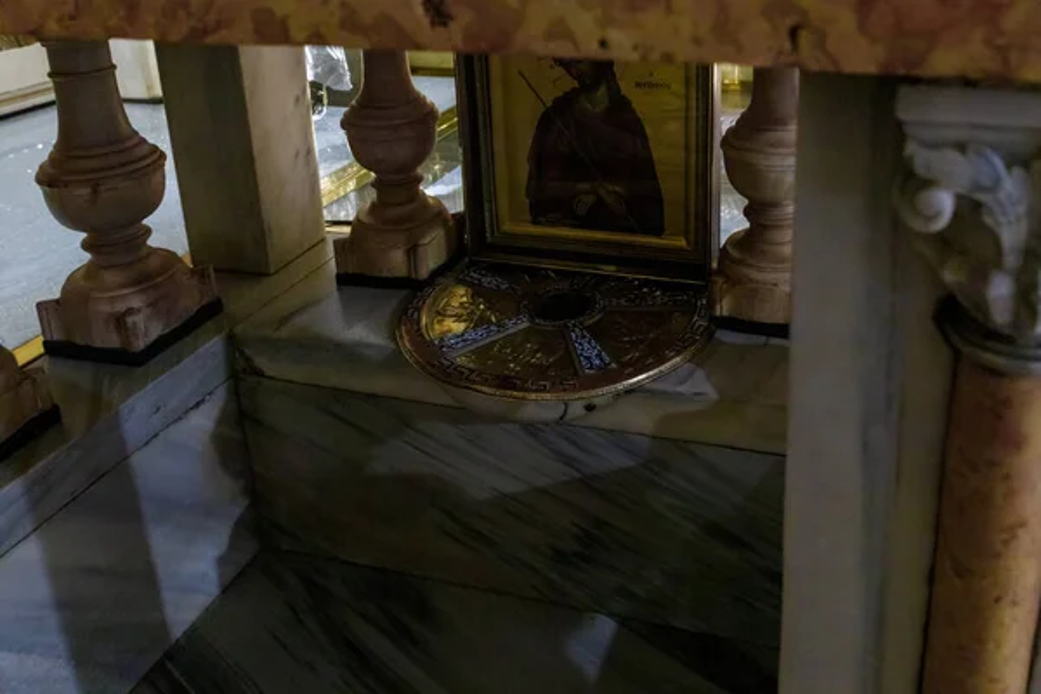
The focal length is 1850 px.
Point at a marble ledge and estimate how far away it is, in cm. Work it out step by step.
Position in the image: (375, 366)
Endpoints: (235, 330), (786, 408)
Size in the image = √((786 - 235)² + (408 - 330)²) = 556 px
True size ≈ 70.8 cm
Distance = focal length · true size / size in the image = 1850 · 70.8 / 556 = 235.6 cm
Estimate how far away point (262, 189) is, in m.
2.58
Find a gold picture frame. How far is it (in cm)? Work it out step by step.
Position in the image: (547, 146)
Endpoints: (460, 132), (717, 195)
Size in the image = √((717 - 460)² + (195 - 132)²) = 265 px
True size ≈ 35.3 cm
Distance = focal length · true size / size in the image = 1850 · 35.3 / 265 = 246.4 cm
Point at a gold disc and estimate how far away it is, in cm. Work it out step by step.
Position in the image: (550, 332)
Endpoints: (398, 332), (710, 328)
Size in the image = √((710 - 398)² + (332 - 328)²) = 312 px
True size ≈ 40.1 cm
Distance = focal length · true size / size in the image = 1850 · 40.1 / 312 = 237.8 cm
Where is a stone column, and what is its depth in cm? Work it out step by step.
Position in the image: (110, 219)
Endpoints: (78, 42), (137, 361)
Size in the image = √((137 - 78)² + (361 - 42)²) = 324 px
True size ≈ 41.3 cm
Distance = focal length · true size / size in the image = 1850 · 41.3 / 324 = 235.8 cm
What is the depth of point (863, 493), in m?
1.72
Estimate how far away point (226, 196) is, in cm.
260.1
